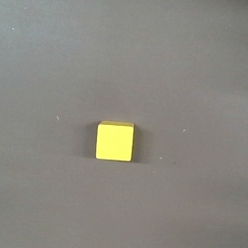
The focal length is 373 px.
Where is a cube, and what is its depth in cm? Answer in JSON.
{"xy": [113, 140], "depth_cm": 52.1}
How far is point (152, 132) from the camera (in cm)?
56.7
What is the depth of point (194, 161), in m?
0.575
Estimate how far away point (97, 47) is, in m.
0.545
